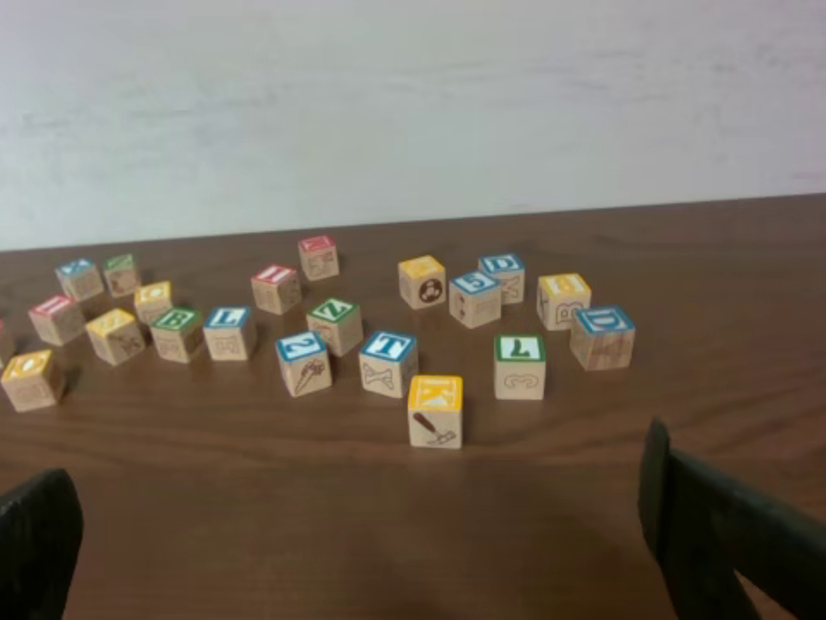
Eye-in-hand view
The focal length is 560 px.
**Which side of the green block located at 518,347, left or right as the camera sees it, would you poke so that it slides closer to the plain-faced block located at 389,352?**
right

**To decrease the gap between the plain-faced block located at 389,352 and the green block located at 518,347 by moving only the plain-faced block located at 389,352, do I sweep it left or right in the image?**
right

